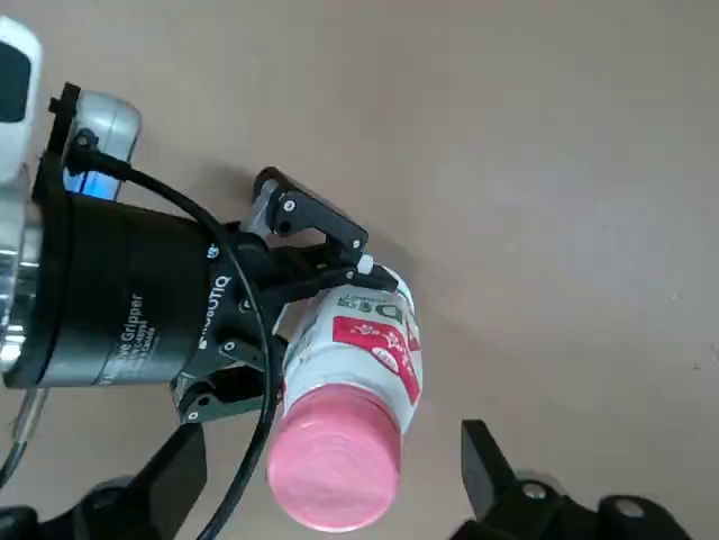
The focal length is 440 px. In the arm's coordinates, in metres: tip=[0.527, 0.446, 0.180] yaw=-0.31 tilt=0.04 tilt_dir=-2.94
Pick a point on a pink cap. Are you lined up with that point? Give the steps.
Pink cap: at (336, 461)
Where the gripper would land: (337, 424)
Offset right in the image ≈ 0.002 m
Offset up in the image ≈ 0.003 m
Image right, in the arm's axes = (cos(yaw), sin(yaw)) = (cos(-0.31), sin(-0.31)) = (0.952, -0.305)
Image up, in the arm's axes = (-sin(yaw), cos(yaw)) = (0.305, 0.952)
Move = offset right × image right + offset up × image up = 0.002 × (0.952, -0.305) + 0.003 × (0.305, 0.952) = (0.003, 0.002) m
Goal = tip + move = (0.527, 0.446) + (0.003, 0.002) = (0.530, 0.448) m
Distance to move = √(0.003² + 0.002²) = 0.004 m
Lined up (within 0.02 m)? 0.004 < 0.02, so yes
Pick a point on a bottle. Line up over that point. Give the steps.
Bottle: at (356, 343)
Where the gripper would land: (337, 424)
Offset right in the image ≈ 0.007 m
Offset up in the image ≈ 0.025 m
Image right, in the arm's axes = (cos(yaw), sin(yaw)) = (cos(-0.31), sin(-0.31)) = (0.952, -0.305)
Image up, in the arm's axes = (-sin(yaw), cos(yaw)) = (0.305, 0.952)
Move = offset right × image right + offset up × image up = 0.007 × (0.952, -0.305) + 0.025 × (0.305, 0.952) = (0.014, 0.022) m
Goal = tip + move = (0.527, 0.446) + (0.014, 0.022) = (0.541, 0.468) m
Distance to move = √(0.014² + 0.022²) = 0.026 m
Already lined up (within 0.02 m)? 0.026 ≥ 0.02, so no
